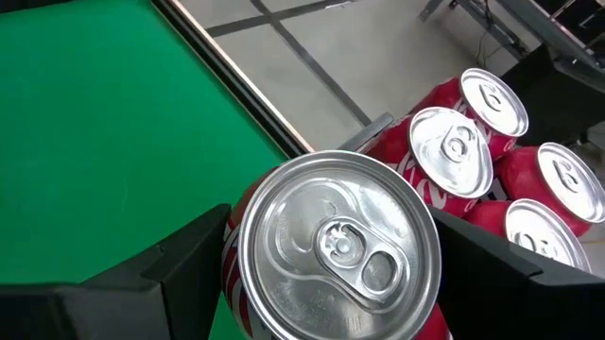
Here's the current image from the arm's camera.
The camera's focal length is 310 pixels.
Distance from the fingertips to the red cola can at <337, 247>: 3cm.
